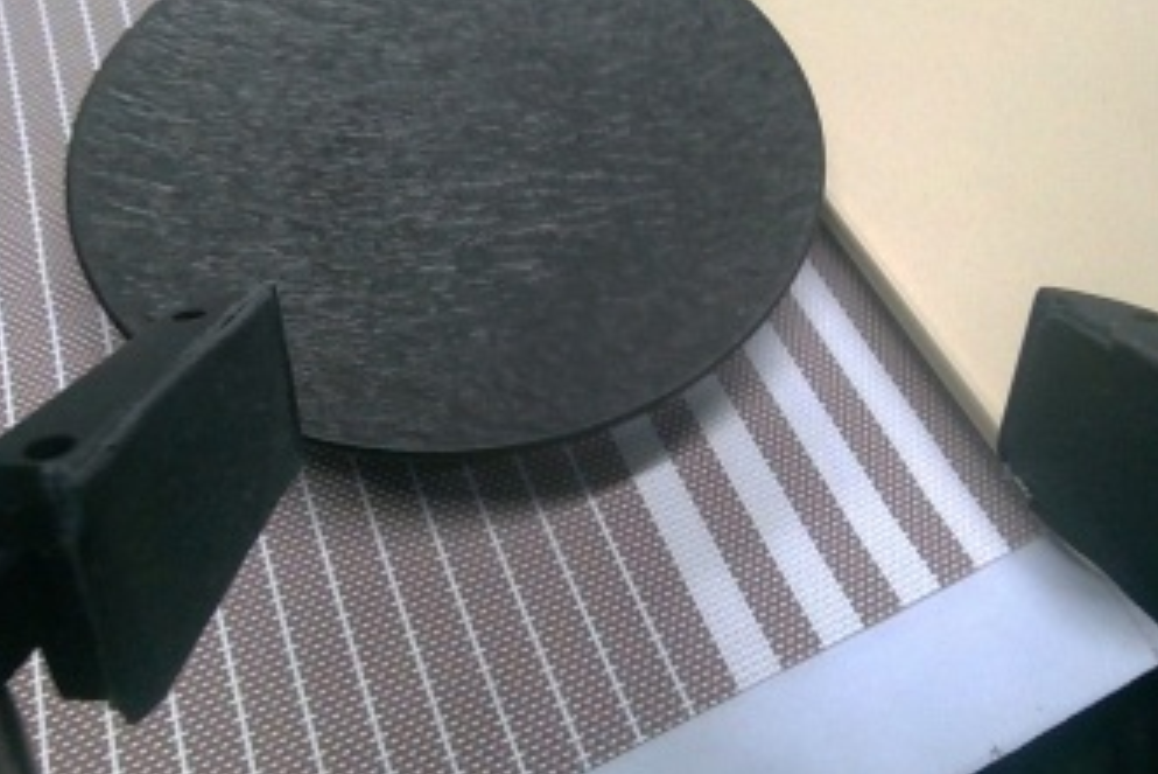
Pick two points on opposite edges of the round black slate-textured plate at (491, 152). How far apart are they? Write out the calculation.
Actual size ≈ 19.8 cm
Opposite edges: (71, 210), (816, 210)
Apparent size = 816 − 71 = 745 px
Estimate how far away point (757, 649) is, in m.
0.17
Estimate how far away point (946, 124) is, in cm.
25.6
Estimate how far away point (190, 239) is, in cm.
20.1
